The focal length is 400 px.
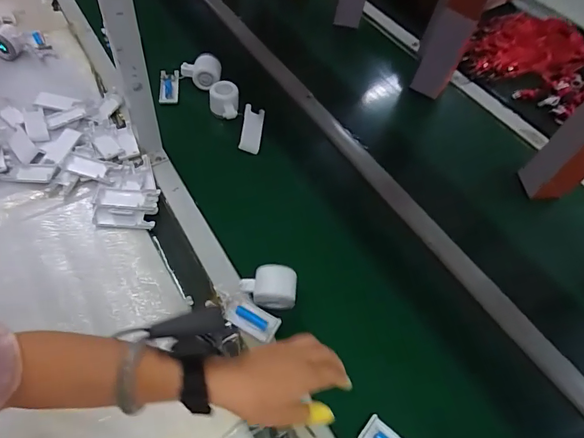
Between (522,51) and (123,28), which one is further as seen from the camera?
(522,51)

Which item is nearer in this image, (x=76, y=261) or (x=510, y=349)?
(x=76, y=261)

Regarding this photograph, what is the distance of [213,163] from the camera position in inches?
29.79

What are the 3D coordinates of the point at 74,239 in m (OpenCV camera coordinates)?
(-0.352, 0.033, 0.599)

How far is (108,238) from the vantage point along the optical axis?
0.608m

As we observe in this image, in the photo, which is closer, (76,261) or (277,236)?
(76,261)

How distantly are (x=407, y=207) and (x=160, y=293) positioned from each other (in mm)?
461

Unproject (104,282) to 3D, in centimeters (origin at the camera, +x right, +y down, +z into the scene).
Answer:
(-28.8, 9.7, 56.8)

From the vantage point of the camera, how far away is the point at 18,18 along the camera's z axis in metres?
0.981

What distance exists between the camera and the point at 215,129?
2.602 feet

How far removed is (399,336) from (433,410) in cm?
14.4

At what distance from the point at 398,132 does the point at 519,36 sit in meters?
0.331

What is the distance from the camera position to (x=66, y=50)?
2.876 feet

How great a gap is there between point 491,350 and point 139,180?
28.08 inches

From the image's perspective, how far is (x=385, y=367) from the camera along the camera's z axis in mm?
813

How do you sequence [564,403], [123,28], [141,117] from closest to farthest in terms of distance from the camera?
[123,28]
[564,403]
[141,117]

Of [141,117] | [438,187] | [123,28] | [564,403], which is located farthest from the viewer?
[438,187]

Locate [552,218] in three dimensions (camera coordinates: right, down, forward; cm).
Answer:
(46.9, 0.3, 80.9)

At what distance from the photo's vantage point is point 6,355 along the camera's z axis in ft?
0.976

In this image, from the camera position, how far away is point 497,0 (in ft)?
3.637

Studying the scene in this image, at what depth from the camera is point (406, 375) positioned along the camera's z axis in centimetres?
80.4

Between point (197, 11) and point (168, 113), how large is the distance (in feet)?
2.044

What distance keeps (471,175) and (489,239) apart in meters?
0.140
